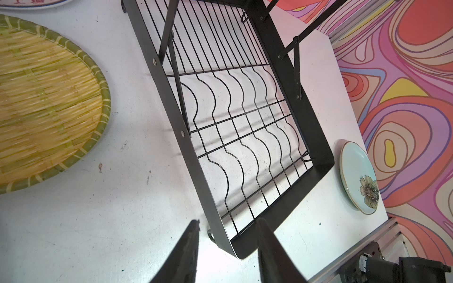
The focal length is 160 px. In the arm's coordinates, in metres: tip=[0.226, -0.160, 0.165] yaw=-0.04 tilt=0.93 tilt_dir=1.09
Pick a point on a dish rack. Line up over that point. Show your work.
Dish rack: at (257, 152)
Spot straight below the gripper: (170, 213)
Gap right in the picture ≈ 0.149 m
Gap up in the picture ≈ 0.098 m
Picture right, in the arm's axes = (cos(yaw), sin(yaw)) = (cos(-0.04), sin(-0.04)) = (0.999, -0.040)
Picture up, in the arm's axes = (-sin(yaw), cos(yaw)) = (0.040, 0.999)
Move = gap right · picture right + gap up · picture up = 0.149 · (0.999, -0.040) + 0.098 · (0.040, 0.999) = (0.153, 0.092) m
Target = tip + move = (0.226, -0.160) + (0.153, 0.092) = (0.379, -0.068) m
Distance to move = √(0.153² + 0.092²) = 0.179 m
Lined up already (within 0.02 m)? 0.179 ≥ 0.02, so no
